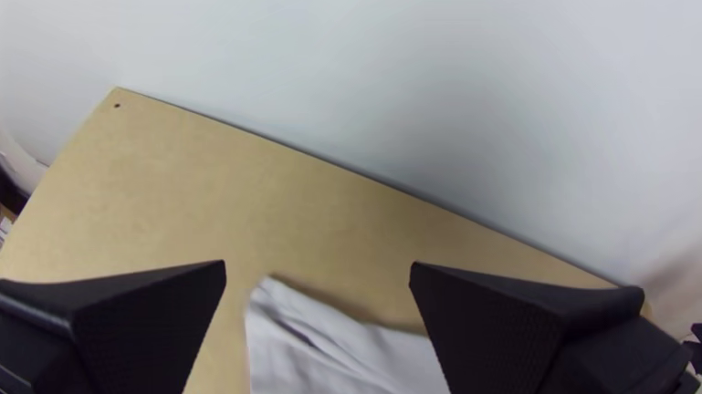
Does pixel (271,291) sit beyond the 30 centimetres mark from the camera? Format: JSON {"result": false}
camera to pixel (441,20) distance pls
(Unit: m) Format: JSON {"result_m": 0.212}
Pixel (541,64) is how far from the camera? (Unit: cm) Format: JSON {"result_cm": 22.3}
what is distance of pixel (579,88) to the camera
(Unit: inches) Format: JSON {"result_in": 9.1}
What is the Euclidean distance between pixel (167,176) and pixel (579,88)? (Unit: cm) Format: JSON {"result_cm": 39.8}
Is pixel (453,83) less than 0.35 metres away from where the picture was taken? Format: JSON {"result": true}
